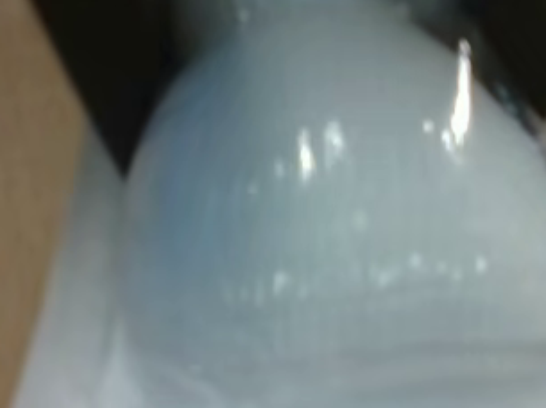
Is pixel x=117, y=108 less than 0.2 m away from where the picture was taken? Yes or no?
Yes

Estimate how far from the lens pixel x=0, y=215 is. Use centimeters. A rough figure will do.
12 cm

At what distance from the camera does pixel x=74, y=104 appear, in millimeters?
127 mm

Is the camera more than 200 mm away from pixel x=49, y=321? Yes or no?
No

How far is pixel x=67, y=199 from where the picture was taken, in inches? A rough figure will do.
5 in

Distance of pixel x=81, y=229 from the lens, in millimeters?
116 mm

